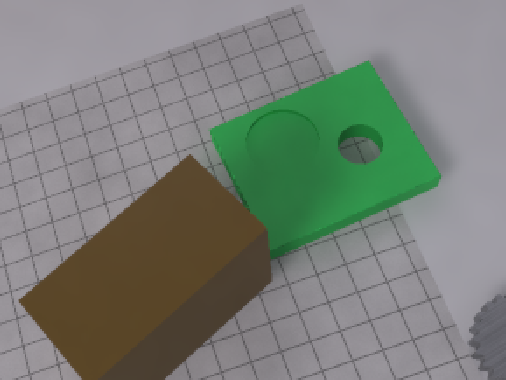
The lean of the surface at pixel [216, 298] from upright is 0°.
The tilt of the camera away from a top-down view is 24°.
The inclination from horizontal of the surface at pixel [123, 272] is 0°.
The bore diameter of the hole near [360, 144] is 2.7 cm.
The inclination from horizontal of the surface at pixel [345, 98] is 0°.
